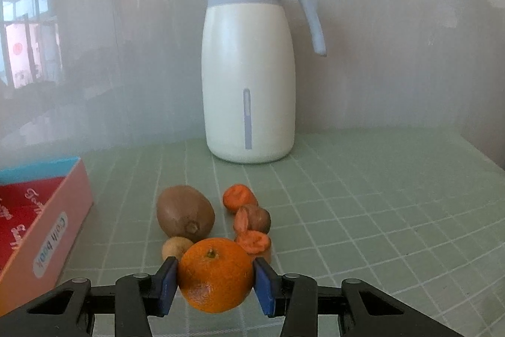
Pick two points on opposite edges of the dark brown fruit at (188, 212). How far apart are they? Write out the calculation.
Actual size ~ 4.9 cm
Endpoints: (156, 205), (214, 219)
Apparent size = sqrt((214 - 156)**2 + (219 - 205)**2) = 60 px
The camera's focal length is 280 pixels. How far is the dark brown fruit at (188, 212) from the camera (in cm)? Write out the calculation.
Depth = focal length * actual size / apparent size = 280 * 4.9 / 60 = 22.9 cm
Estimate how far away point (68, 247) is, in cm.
23.4
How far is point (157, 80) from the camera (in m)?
0.42
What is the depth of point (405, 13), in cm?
35.6
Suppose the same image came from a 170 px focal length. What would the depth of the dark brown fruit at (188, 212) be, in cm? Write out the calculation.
Depth = focal length * actual size / apparent size = 170 * 4.9 / 60 = 13.9 cm
